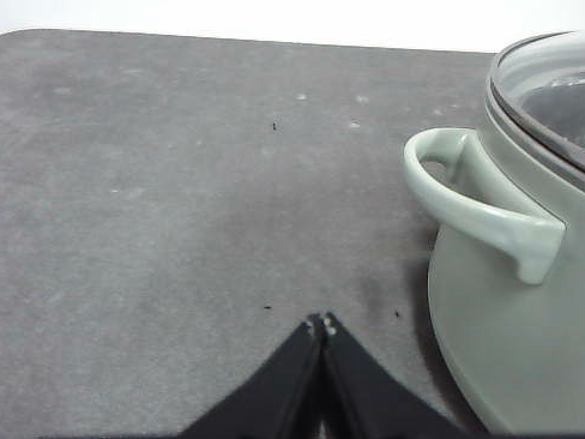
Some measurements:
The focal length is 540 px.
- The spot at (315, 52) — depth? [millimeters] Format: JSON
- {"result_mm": 713}
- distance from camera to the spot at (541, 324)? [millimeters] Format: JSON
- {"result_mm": 186}
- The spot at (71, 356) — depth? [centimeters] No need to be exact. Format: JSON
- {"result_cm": 27}
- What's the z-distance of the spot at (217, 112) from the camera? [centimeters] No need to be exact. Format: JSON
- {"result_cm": 53}
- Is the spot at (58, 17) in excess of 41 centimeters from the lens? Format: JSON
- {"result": true}
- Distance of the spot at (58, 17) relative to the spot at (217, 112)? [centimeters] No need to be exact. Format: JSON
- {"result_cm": 35}
